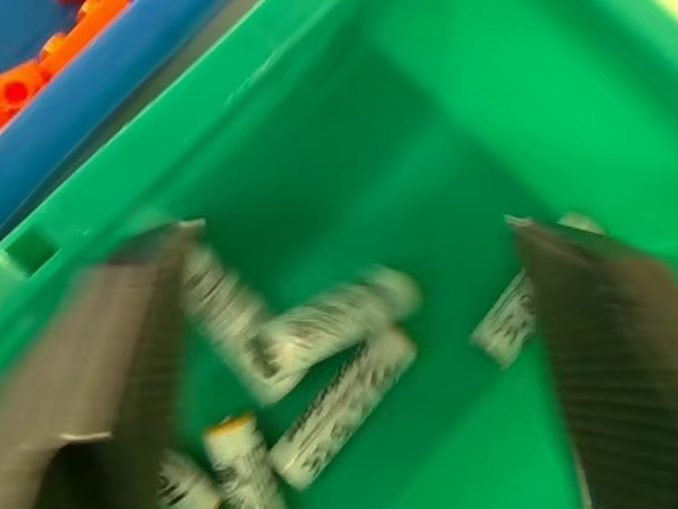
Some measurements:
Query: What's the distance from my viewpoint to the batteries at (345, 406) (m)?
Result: ~0.187 meters.
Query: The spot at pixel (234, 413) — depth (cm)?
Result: ~18.3 centimeters.
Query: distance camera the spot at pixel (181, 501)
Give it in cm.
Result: ~17.3 centimeters.
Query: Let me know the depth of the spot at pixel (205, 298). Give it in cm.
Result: ~17.4 centimeters.
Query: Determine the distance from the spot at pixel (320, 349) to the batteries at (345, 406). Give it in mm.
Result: ~19 millimeters.
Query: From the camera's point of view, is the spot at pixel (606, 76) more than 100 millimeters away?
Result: Yes.
